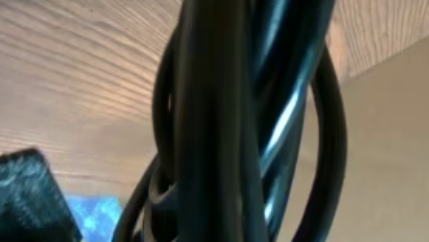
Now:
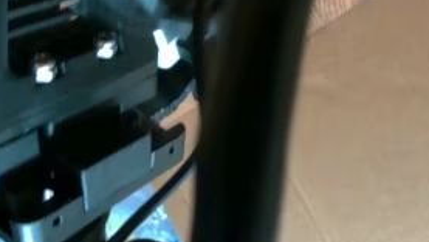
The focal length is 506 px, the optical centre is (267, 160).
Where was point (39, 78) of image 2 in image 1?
moved
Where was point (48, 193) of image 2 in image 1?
moved
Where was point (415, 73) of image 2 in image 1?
[391, 151]
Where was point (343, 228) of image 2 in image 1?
out of view
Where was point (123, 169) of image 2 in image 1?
moved
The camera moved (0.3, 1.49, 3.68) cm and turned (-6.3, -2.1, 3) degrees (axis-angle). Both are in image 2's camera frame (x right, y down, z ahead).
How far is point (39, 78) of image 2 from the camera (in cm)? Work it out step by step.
In image 1: it moved, so can't triangulate
Estimated depth ≈ 13.1 cm
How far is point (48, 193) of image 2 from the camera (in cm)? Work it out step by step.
In image 1: it moved, so can't triangulate
Estimated depth ≈ 14.4 cm
